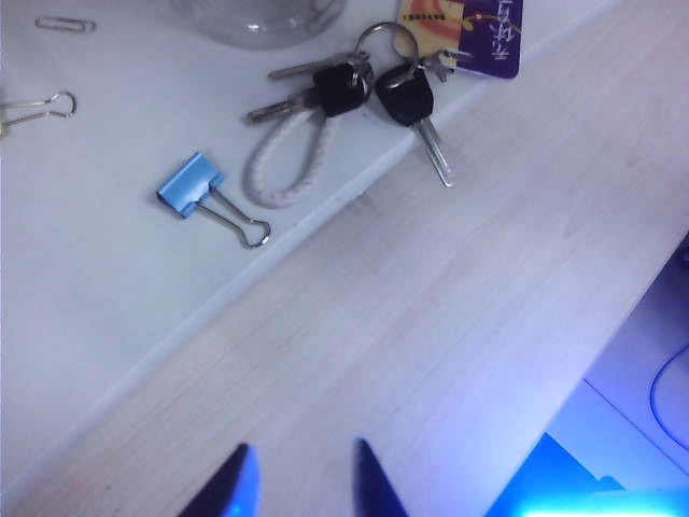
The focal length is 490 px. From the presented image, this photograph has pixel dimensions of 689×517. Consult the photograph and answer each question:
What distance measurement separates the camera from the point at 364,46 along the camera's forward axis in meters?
0.252

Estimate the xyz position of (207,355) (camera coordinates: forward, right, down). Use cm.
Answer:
(24.9, -7.5, 4.9)

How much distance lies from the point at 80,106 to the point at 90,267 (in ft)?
0.257

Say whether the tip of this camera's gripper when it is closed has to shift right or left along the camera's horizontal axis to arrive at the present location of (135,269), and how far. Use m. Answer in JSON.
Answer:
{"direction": "left", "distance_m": 0.080}

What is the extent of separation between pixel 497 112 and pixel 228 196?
20.3 cm

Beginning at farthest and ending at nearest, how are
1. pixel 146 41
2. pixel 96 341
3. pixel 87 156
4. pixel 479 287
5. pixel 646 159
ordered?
pixel 646 159 → pixel 479 287 → pixel 146 41 → pixel 87 156 → pixel 96 341

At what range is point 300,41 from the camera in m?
0.249

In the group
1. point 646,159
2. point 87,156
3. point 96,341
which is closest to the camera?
point 96,341

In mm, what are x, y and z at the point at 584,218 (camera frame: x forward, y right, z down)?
(311, 146, -27)

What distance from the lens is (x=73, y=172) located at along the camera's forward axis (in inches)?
8.30

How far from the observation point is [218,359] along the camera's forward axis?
25.0 cm

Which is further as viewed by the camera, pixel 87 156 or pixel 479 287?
pixel 479 287

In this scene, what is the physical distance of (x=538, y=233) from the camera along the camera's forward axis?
0.303 meters

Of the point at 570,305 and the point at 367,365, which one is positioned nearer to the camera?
the point at 367,365

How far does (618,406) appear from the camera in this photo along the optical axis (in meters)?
1.003

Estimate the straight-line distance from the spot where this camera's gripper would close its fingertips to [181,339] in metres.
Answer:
0.119

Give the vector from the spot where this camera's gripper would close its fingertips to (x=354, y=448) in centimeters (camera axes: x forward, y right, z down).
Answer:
(14.9, 1.0, 5.6)

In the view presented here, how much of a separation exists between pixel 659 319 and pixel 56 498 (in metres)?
1.193

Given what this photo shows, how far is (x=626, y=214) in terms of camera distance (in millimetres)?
317

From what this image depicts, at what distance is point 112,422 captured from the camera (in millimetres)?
233

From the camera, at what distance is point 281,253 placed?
0.717 feet

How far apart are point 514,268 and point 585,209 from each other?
2.67 inches

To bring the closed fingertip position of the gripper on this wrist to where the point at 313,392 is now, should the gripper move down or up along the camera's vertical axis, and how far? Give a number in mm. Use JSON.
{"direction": "down", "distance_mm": 30}

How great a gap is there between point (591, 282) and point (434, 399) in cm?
12.3

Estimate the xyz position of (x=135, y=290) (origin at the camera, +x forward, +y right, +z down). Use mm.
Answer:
(197, -88, 12)

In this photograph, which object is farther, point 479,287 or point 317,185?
point 479,287

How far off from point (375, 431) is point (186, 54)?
0.208 m
